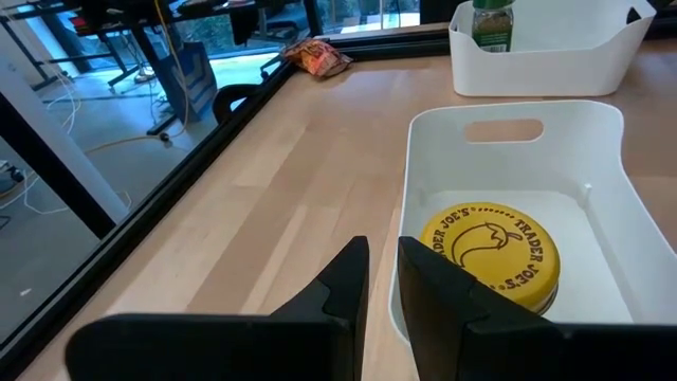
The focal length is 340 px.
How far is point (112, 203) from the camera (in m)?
1.44
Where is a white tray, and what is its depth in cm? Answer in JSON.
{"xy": [577, 41], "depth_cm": 46.6}
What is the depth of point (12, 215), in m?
2.00
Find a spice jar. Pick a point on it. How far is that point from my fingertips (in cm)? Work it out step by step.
Where the fingertips would meet: pixel (373, 253), depth ≈ 11.0 cm
Spice jar: pixel (492, 20), depth ≈ 39.4 cm
Ahead = object depth - fingertip depth = 39.4 - 11.0 = 28.4 cm
Right of the fingertips ≈ 16.5 cm
Down from the fingertips ≈ -22.0 cm
Distance = √(ahead² + right² + down²) = √(28.4² + 16.5² + (-22.0)²) = 39.5 cm
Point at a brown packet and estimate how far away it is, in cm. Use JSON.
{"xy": [311, 53], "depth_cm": 59.3}
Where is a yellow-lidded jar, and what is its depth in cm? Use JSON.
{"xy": [488, 237], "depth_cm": 12.9}
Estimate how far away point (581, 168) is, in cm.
25.6
